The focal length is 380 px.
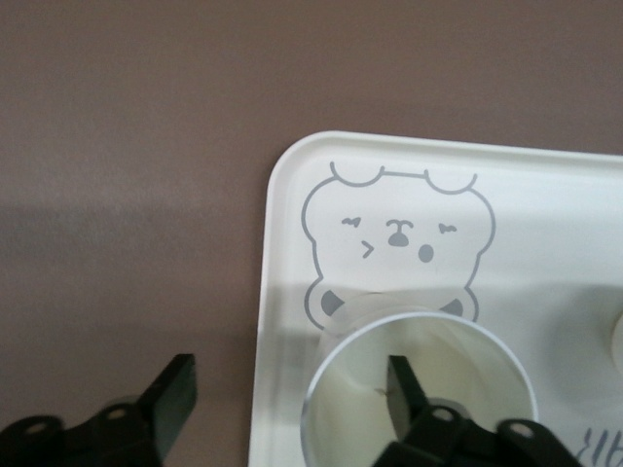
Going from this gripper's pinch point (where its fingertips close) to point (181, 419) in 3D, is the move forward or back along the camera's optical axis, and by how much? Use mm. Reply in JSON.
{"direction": "back", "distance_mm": 23}

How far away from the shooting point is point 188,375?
0.15 metres

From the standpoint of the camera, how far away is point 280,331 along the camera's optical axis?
201mm

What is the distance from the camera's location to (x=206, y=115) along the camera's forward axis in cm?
19.9

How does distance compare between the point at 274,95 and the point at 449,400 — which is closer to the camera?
the point at 449,400

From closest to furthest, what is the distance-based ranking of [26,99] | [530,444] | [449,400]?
[530,444] → [449,400] → [26,99]

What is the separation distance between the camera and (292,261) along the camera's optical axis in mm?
200

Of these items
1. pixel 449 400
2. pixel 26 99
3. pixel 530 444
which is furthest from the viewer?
pixel 26 99

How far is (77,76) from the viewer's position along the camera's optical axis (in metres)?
0.20

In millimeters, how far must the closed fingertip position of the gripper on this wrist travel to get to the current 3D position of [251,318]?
49

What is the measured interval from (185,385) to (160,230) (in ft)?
0.29

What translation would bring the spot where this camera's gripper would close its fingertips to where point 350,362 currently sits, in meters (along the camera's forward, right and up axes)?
(0.033, 0.029, -0.003)

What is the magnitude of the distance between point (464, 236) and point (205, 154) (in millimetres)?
145

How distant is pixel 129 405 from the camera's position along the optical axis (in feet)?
0.38

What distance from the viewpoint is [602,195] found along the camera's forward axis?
203mm

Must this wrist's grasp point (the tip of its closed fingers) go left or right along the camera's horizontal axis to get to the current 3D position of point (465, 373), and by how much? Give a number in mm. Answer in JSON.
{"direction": "right", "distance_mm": 76}

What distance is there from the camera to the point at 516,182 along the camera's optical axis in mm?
201

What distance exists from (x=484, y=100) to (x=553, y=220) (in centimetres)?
7.5

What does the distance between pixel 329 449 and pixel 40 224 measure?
0.605 feet

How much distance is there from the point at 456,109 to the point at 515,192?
0.180 ft

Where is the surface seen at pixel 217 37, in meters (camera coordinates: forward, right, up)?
(0.197, -0.051, 0.106)

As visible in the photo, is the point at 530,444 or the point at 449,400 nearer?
the point at 530,444

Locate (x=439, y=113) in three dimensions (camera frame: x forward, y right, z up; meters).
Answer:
(0.201, 0.067, 0.067)

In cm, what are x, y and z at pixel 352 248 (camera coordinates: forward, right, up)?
(20.1, 2.0, -0.6)

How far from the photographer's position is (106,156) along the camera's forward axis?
198 mm

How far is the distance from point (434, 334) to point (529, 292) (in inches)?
2.53

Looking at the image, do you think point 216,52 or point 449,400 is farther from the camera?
point 216,52
